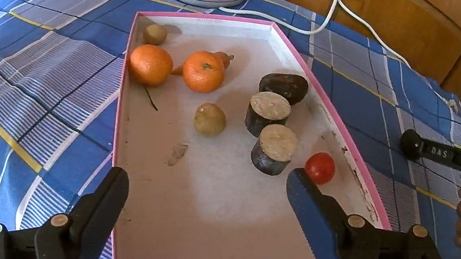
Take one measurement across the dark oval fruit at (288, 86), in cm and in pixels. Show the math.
Actual span ≈ 4.4 cm
Edges: (264, 76), (306, 94)
Span in the image = √((306 − 264)² + (94 − 76)²) = 46 px
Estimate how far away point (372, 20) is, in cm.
43.7
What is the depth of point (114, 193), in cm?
9.1
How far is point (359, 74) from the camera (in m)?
0.336
